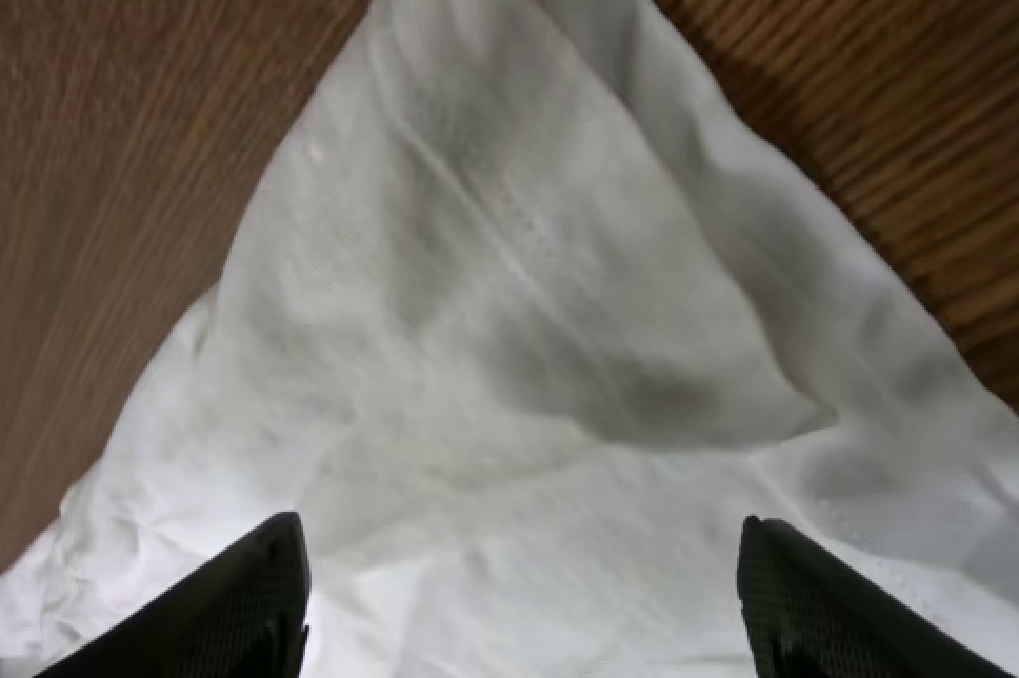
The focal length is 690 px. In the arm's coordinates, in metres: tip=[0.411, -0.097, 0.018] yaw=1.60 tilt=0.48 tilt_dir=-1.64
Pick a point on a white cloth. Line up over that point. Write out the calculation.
White cloth: pixel (552, 348)
Where the gripper would land: (609, 449)
Gap right in the picture ≈ -0.010 m
Gap up in the picture ≈ 0.017 m
Picture right, in the arm's axes = (cos(yaw), sin(yaw)) = (cos(1.60), sin(1.60)) = (-0.029, 1.000)
Picture up, in the arm's axes = (-sin(yaw), cos(yaw)) = (-1.000, -0.029)
Move = gap right · picture right + gap up · picture up = -0.010 · (-0.029, 1.000) + 0.017 · (-1.000, -0.029) = (-0.017, -0.010) m
New position = tip + move = (0.411, -0.097) + (-0.017, -0.010) = (0.394, -0.107) m
Distance to move = √((-0.017)² + (-0.010)²) = 0.01972 m
Lined up before the move (within 0.02 m)? 0.01972 < 0.02, so yes
